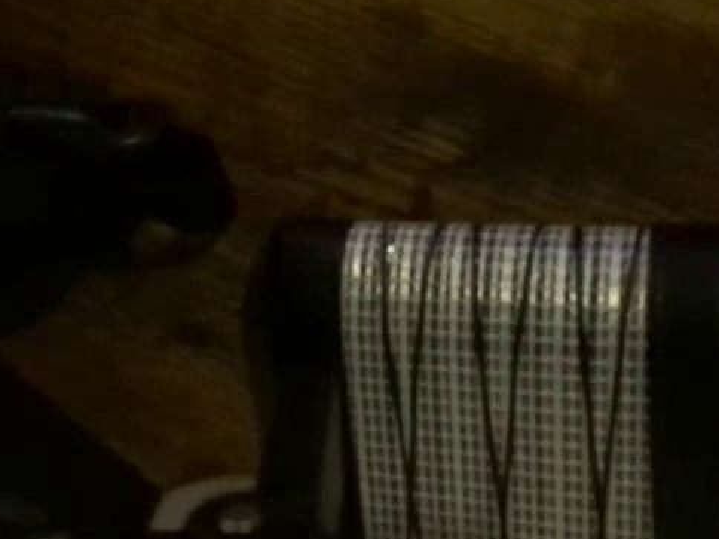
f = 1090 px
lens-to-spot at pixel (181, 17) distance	231mm.
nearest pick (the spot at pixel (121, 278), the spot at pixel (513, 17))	The spot at pixel (513, 17).
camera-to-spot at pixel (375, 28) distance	221mm.
